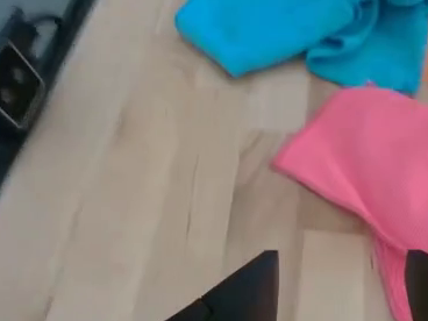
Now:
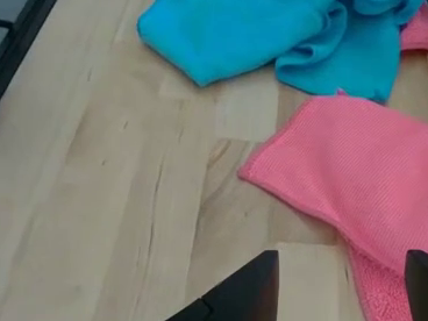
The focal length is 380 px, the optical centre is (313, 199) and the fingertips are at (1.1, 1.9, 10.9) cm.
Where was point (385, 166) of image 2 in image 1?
[411, 159]
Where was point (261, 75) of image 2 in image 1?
[292, 66]
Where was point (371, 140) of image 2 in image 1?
[398, 132]
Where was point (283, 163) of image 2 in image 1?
[313, 154]
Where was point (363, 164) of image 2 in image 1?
[390, 156]
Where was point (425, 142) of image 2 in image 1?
out of view
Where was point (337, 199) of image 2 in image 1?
[364, 190]
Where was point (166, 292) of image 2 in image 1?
[202, 273]
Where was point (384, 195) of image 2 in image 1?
[410, 187]
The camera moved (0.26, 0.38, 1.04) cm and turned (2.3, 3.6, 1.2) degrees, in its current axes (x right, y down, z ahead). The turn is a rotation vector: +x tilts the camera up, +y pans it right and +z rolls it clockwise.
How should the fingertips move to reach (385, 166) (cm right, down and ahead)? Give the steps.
In image 1: (411, 159)
Lens distortion: small
Without the rotation = (411, 159) rotated by (-2.3, -3.6, -1.2) degrees = (385, 173)
Parallax in y = 173 - 166 = 7 px, too small to triangulate
Depth ~ 25.8 cm
Right of the camera = (x - centre x) * depth / focal length = (385 - 313) * 25.8 / 380 = 4.9 cm
Down from the camera = (y - centre y) * depth / focal length = (166 - 199) * 25.8 / 380 = -2.2 cm
From the fingertips = (right, down, depth) - fingertips = (4.9, -2.2, 25.8) - (1.1, 1.9, 10.9) = (3.8, -4.1, 14.9) cm
Between the fingers? no
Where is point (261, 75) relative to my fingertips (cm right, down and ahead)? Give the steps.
In image 1: (292, 66)
Lens distortion: small
Without the rotation = (292, 66) rotated by (-2.3, -3.6, -1.2) degrees = (266, 83)
Parallax in y = 83 - 75 = 8 px, too small to triangulate
Depth ~ 31.5 cm
Right of the camera = (x - centre x) * depth / focal length = (261 - 313) * 31.5 / 380 = -4.3 cm
Down from the camera = (y - centre y) * depth / focal length = (75 - 199) * 31.5 / 380 = -10.3 cm
From the fingertips = (right, down, depth) - fingertips = (-4.3, -10.3, 31.5) - (1.1, 1.9, 10.9) = (-5.4, -12.2, 20.6) cm
Between the fingers? no
